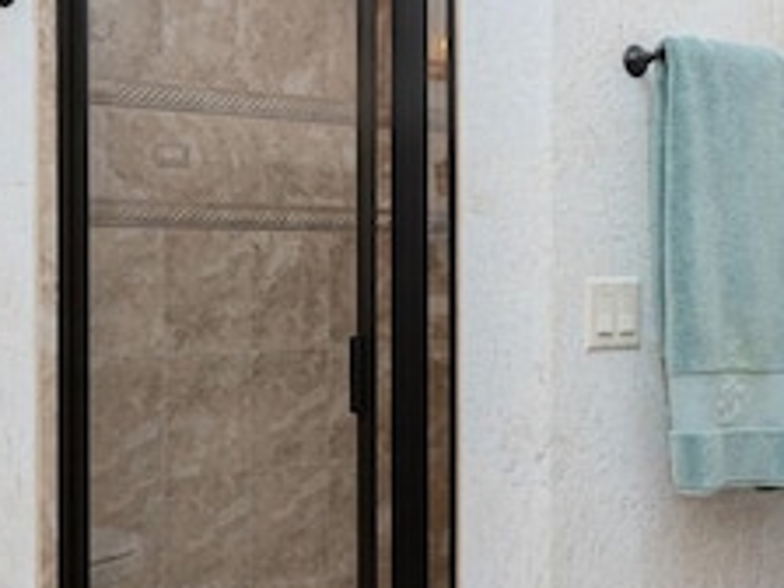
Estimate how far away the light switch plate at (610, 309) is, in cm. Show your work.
Edges: (613, 277), (613, 350)
Actual size ≈ 11.9 cm
Size in the image = 350 − 277 = 73 px
Focal length ≈ 930 px
Depth = focal length × actual size ÷ size in the image = 930 × 11.9 ÷ 73 = 151.6 cm
